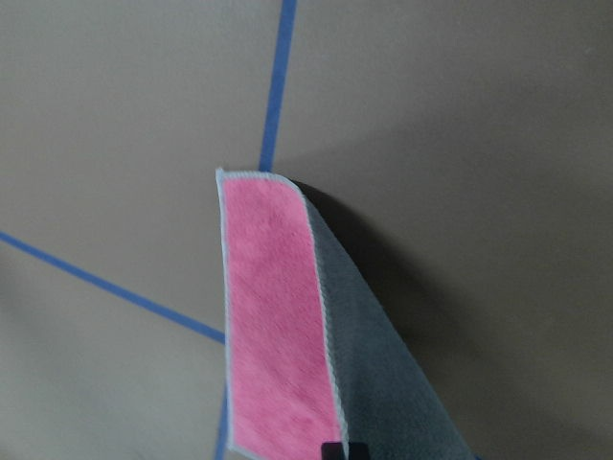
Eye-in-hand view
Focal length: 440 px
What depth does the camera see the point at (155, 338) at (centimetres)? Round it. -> ~39 centimetres.
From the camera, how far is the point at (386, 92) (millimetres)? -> ~258 millimetres.
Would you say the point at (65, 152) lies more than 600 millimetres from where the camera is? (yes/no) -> No.
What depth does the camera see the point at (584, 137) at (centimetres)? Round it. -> ~22 centimetres.
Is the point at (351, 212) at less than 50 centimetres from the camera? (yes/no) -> Yes.
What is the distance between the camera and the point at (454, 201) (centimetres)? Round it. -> ~26 centimetres.
